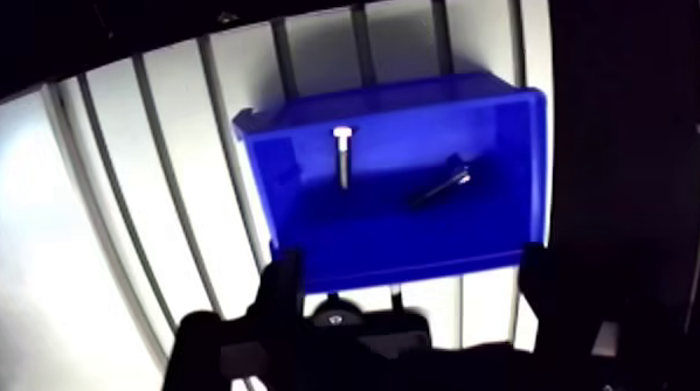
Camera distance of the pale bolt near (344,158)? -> 28.8 cm from the camera.
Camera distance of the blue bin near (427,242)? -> 27.3 cm from the camera.
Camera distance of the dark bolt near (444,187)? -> 30.1 cm from the camera.
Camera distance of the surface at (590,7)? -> 108.7 cm from the camera.
